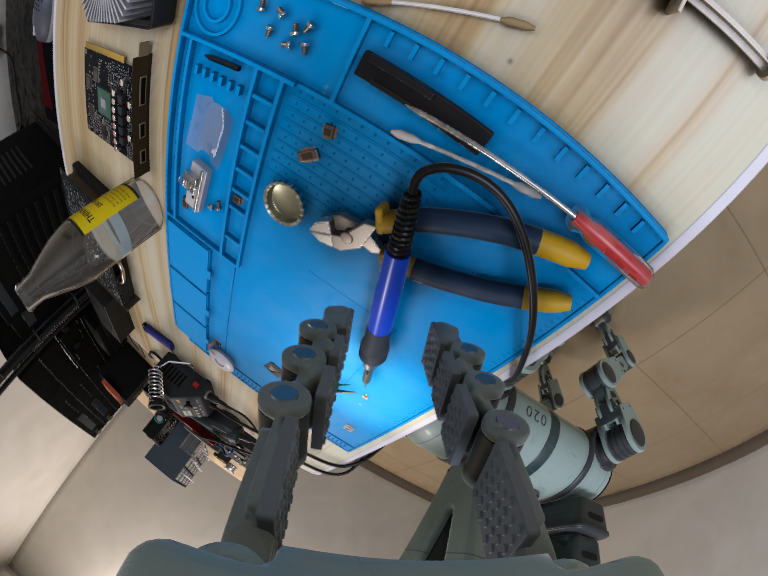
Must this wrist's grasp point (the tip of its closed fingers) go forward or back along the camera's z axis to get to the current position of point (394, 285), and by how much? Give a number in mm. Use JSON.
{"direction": "forward", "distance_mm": 37}

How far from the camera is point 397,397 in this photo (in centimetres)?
30.2

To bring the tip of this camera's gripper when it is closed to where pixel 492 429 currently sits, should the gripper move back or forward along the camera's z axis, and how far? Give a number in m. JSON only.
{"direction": "back", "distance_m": 0.059}

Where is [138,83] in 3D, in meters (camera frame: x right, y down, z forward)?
(-0.182, -0.152, 0.181)

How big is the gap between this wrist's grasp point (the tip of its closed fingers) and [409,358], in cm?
11.7

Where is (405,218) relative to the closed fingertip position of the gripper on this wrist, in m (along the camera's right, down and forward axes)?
(0.007, -0.059, 0.005)

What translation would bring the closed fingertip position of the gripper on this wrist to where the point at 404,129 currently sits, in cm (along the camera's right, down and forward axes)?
(0.7, -10.4, 0.7)

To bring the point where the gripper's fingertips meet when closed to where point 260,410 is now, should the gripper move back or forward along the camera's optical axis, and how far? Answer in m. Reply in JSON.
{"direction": "back", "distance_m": 0.063}

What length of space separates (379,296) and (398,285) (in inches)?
0.58

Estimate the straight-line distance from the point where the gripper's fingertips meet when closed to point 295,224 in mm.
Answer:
111

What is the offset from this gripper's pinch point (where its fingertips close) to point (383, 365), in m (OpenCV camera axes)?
(-0.003, 0.035, 0.132)

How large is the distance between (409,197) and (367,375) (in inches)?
6.83

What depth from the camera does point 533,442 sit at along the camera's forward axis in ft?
1.94

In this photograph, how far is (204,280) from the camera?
303mm

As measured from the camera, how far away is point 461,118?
0.450ft

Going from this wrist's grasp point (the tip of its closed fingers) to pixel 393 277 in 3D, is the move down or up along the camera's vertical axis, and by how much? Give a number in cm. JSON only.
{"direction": "up", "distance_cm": 3.4}

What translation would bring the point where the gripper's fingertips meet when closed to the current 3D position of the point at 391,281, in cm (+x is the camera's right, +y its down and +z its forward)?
(0.2, -3.2, 3.4)

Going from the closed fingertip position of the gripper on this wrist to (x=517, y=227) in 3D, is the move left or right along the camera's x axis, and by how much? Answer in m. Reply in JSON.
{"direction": "right", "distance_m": 0.054}

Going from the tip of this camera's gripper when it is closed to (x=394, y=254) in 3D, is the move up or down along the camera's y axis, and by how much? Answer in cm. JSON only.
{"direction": "up", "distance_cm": 4.5}
